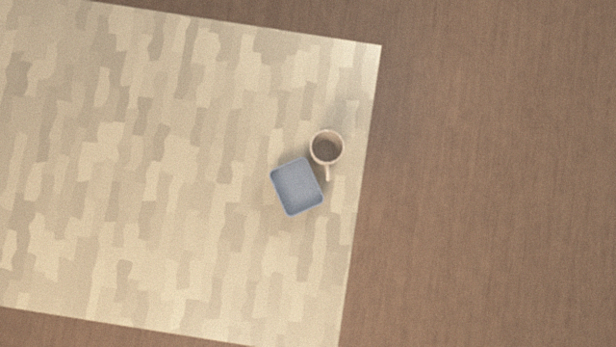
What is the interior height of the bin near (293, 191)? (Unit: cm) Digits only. 2.9
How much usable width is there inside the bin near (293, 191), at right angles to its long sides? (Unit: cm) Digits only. 9.0
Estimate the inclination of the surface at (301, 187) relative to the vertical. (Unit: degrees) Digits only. 90
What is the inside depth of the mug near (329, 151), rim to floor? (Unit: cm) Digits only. 7.7
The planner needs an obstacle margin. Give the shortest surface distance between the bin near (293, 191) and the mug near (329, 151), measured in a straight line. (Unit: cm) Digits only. 1.4
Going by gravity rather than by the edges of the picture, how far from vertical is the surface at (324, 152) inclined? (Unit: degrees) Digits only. 90
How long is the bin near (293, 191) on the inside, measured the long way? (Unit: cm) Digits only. 11.2
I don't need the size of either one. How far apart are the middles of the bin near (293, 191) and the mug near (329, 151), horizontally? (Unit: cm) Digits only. 11.0
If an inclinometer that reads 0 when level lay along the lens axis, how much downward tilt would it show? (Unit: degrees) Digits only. 85
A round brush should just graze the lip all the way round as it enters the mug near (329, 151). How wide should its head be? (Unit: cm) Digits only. 6.8
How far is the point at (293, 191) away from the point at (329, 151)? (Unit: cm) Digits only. 12.9
